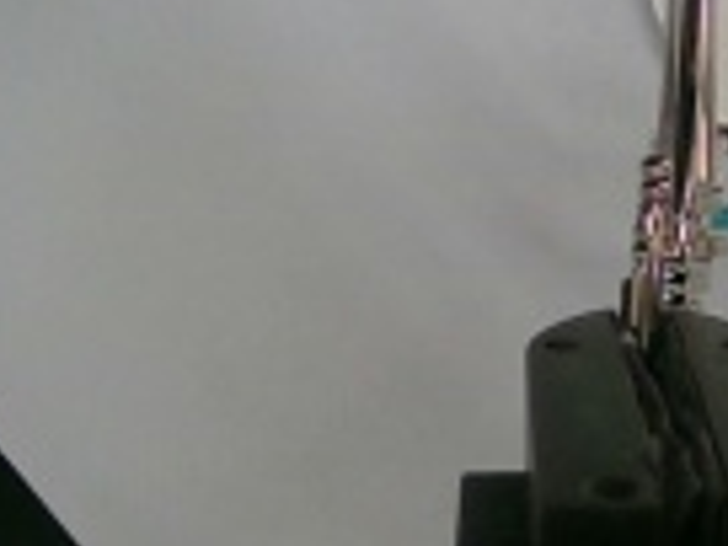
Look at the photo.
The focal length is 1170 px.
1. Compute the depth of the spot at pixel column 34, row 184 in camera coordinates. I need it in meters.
About 0.368 m
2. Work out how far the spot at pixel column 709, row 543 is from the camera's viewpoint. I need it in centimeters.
About 8.2 cm
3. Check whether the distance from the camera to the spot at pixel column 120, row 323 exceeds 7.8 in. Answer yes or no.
Yes
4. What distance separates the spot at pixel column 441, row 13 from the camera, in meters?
About 0.323 m
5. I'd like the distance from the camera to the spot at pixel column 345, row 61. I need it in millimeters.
About 333 mm
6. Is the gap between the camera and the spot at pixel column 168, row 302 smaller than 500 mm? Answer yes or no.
Yes
